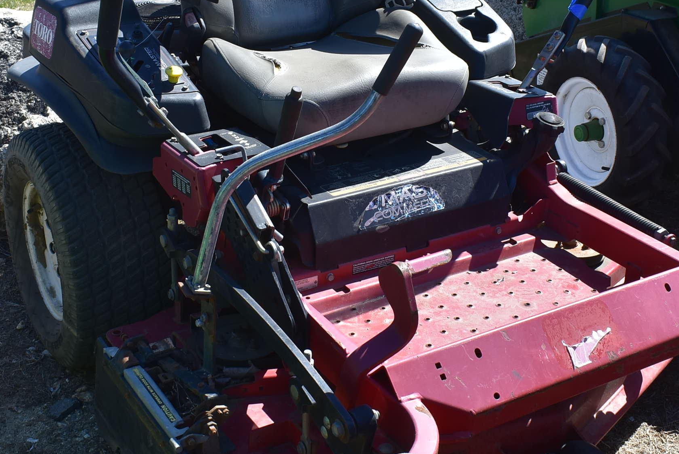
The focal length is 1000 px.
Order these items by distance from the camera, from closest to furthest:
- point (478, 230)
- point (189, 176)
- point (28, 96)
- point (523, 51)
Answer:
point (189, 176) < point (478, 230) < point (28, 96) < point (523, 51)

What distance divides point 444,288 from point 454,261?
108 mm

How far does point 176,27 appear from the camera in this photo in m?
3.32

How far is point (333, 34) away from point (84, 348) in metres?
1.43

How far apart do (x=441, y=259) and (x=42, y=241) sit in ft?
4.90

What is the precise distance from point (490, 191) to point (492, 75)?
0.54 metres

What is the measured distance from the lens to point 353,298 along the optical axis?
2.99 metres

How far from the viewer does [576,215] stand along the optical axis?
10.5ft

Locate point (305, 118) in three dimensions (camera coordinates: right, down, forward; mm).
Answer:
(-99, -321, 2927)

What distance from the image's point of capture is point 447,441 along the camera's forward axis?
242 centimetres

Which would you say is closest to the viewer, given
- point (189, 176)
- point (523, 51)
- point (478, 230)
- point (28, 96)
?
point (189, 176)

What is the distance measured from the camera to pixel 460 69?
3211mm

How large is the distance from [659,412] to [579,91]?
5.80 feet

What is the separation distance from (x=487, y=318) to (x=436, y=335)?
0.18 meters

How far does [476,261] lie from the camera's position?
3.17 meters

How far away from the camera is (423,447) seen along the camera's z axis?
2.15 m

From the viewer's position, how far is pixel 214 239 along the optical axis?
97.0 inches

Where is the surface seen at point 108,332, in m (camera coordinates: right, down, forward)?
(-0.71, 0.32, 3.07)

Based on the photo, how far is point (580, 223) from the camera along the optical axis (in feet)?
10.5

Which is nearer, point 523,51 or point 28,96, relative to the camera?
point 28,96

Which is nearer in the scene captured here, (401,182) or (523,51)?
(401,182)

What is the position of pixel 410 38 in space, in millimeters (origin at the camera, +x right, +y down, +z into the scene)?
(161, -429, 2263)

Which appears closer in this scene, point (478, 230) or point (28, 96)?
point (478, 230)
